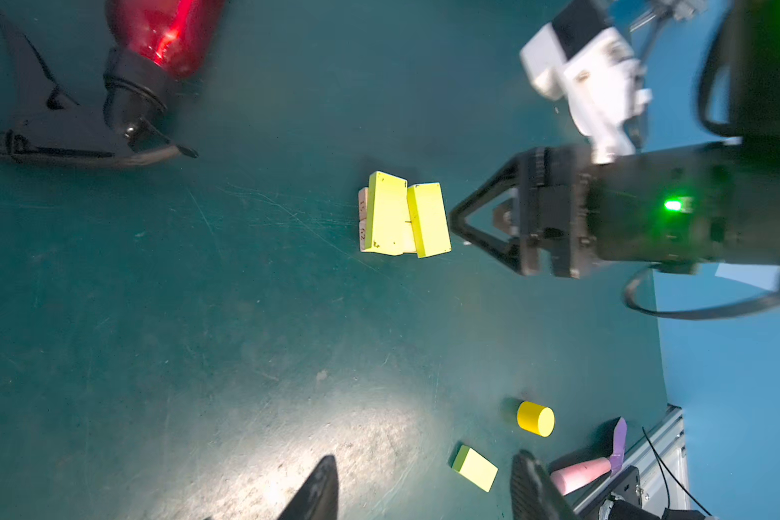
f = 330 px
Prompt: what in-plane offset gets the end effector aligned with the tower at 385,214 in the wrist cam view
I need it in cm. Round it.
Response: Left by 3 cm, then up by 0 cm

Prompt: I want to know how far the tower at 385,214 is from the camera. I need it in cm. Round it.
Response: 28 cm

